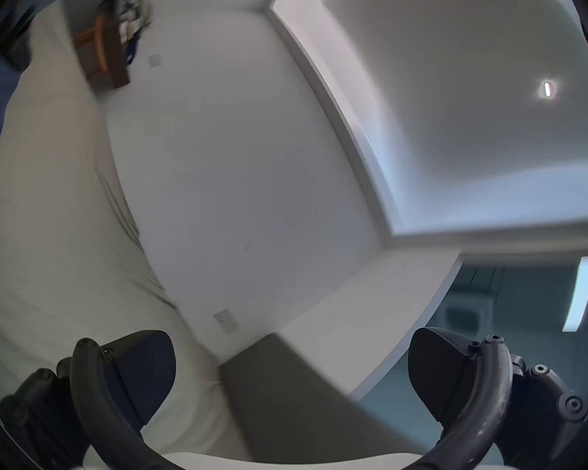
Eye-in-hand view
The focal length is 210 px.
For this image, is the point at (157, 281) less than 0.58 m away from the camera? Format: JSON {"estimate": false}
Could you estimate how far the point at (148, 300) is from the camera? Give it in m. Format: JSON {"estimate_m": 0.79}
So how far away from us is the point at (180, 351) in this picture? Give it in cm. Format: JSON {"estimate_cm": 79}
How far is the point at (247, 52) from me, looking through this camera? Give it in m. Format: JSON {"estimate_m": 1.45}
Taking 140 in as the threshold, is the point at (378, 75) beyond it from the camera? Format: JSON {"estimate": false}
